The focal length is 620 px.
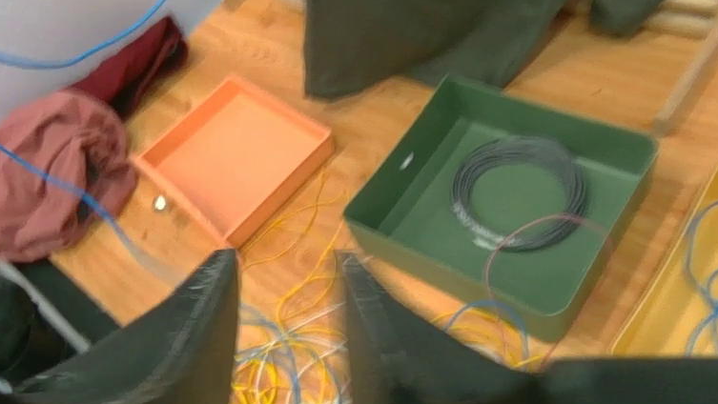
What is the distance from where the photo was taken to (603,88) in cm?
63.6

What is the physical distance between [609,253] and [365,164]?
0.821 ft

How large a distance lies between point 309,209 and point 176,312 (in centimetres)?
54.4

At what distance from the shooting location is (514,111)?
0.600m

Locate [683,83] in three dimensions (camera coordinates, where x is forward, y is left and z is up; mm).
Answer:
(590, -291, 108)

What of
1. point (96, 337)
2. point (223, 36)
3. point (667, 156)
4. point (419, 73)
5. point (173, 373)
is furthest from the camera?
point (223, 36)

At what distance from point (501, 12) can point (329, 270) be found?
311mm

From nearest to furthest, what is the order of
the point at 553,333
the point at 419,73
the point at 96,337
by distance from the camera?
1. the point at 553,333
2. the point at 96,337
3. the point at 419,73

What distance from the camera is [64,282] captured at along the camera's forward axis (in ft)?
2.204

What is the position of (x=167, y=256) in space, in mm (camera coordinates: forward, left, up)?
(652, 209, -60)

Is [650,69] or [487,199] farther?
[650,69]

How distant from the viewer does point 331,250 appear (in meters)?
0.606

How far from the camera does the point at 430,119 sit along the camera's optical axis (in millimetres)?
606

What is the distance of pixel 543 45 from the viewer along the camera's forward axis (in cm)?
69.0

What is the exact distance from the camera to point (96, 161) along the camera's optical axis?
709 mm

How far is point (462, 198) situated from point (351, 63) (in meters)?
0.187

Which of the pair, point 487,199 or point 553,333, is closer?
point 553,333

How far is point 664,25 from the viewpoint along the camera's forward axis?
0.650 metres

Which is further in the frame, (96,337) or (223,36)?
(223,36)

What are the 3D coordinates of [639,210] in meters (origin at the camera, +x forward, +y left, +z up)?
(0.555, -0.237, -0.007)

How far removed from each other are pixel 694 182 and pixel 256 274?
15.83 inches

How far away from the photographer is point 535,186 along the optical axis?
59.1 centimetres

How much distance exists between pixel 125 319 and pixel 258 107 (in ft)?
0.971
